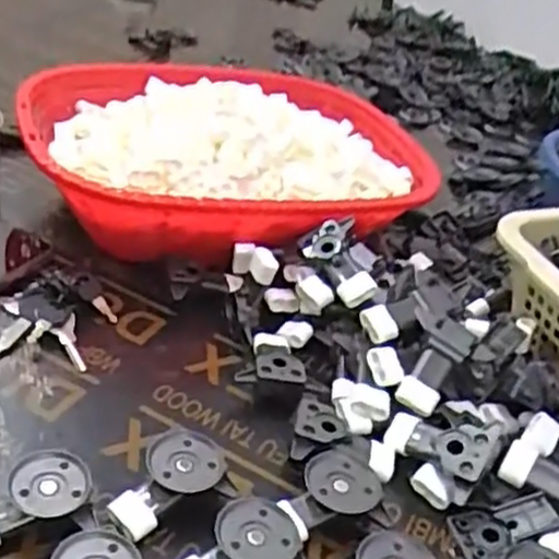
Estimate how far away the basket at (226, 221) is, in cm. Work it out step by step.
Opposite edges: (30, 158), (441, 172)
Actual span ≈ 37.3 cm
Span in the image = sqrt((441 - 30)^2 + (172 - 158)^2) = 411 px
Focal length ≈ 790 px
Distance from the camera = focal length * actual span / span in the image = 790 * 37.3 / 411 = 71.7 cm
